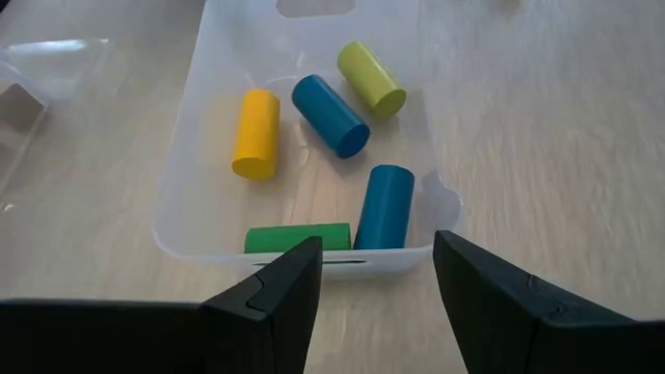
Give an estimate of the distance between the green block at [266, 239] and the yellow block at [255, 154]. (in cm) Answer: 6.1 cm
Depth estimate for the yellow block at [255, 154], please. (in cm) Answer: 22.0 cm
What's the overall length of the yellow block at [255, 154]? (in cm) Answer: 6.6 cm
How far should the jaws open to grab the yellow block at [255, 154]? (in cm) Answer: 2.7 cm
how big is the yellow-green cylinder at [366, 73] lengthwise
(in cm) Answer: 6.4 cm
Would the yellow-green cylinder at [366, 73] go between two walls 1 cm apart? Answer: No
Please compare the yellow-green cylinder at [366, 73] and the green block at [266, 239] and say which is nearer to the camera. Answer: The green block
